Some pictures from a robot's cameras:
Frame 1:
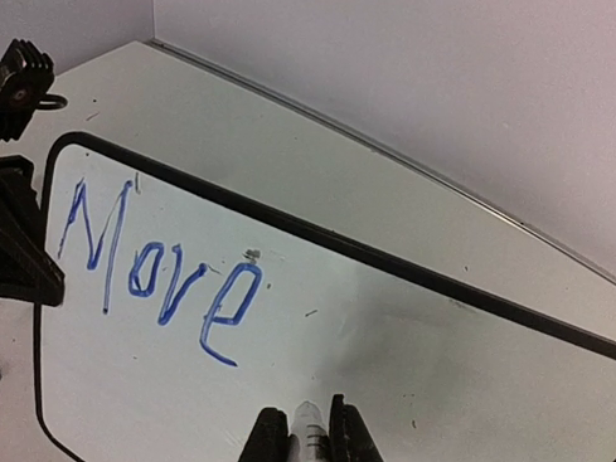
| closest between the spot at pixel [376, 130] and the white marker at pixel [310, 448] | the white marker at pixel [310, 448] |
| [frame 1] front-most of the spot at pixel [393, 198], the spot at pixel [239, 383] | the spot at pixel [239, 383] |
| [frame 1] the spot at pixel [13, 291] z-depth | 19.9 centimetres |
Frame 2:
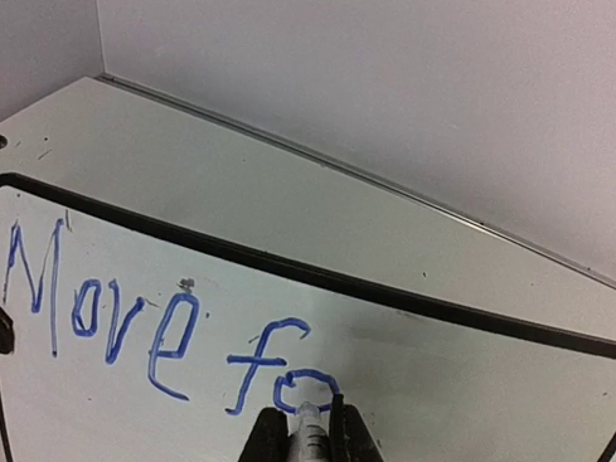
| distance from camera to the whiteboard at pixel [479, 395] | 15.0 centimetres |
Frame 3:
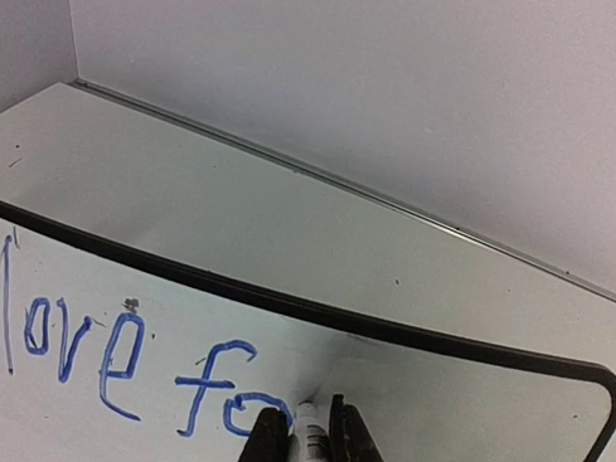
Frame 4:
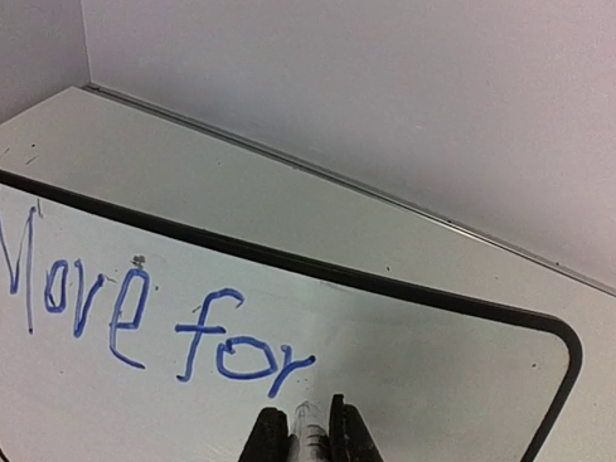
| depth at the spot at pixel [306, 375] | 16.4 centimetres |
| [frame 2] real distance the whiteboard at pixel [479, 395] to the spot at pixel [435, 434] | 2.4 centimetres |
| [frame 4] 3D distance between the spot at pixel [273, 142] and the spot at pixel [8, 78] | 47.0 centimetres |
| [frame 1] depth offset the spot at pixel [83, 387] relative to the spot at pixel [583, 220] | -22.8 centimetres |
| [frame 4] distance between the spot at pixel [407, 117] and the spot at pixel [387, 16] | 11.9 centimetres |
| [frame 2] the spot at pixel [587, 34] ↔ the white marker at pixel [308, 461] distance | 42.5 centimetres |
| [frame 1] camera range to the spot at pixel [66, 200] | 19.3 centimetres |
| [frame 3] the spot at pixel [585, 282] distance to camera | 45.2 centimetres |
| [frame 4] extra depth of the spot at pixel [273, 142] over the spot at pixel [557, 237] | 13.8 centimetres |
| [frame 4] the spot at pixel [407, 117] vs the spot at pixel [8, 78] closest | the spot at pixel [407, 117] |
